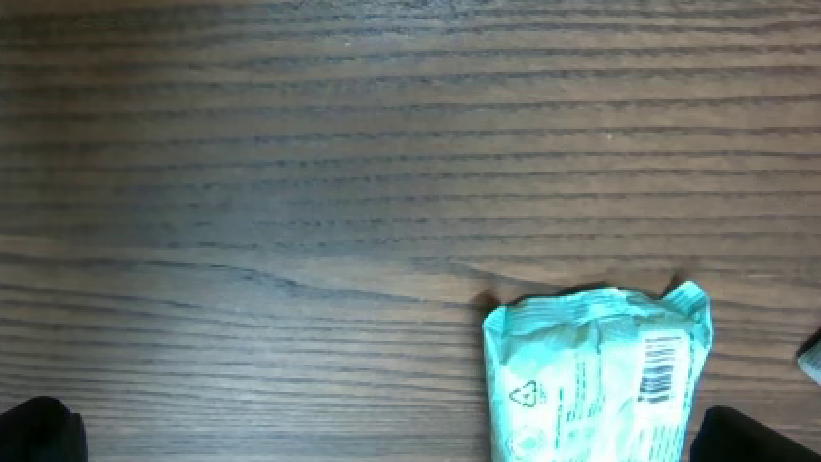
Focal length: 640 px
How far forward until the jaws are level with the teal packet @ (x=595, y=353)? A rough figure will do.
9 centimetres forward.
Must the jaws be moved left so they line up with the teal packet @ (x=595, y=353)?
no
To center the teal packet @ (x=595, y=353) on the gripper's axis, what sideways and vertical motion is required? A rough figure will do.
7 centimetres right / 6 centimetres down.
